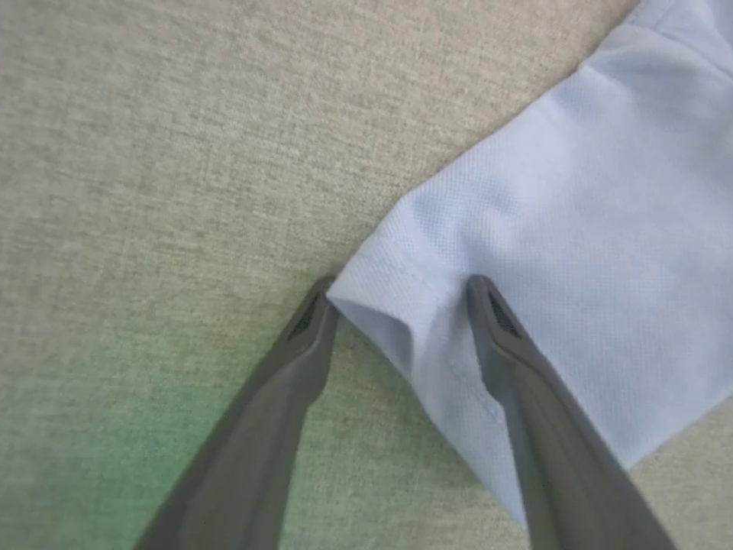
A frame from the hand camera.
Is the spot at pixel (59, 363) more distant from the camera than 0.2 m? Nope.
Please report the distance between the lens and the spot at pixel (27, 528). Approx. 0.086 m.
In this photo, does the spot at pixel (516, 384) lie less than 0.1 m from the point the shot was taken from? Yep.
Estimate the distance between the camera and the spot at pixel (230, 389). Approx. 0.091 m.
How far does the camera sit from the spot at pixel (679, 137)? Approx. 0.098 m.
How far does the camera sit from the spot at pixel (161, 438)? Approx. 0.090 m.
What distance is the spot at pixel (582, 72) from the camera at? Approx. 0.101 m.
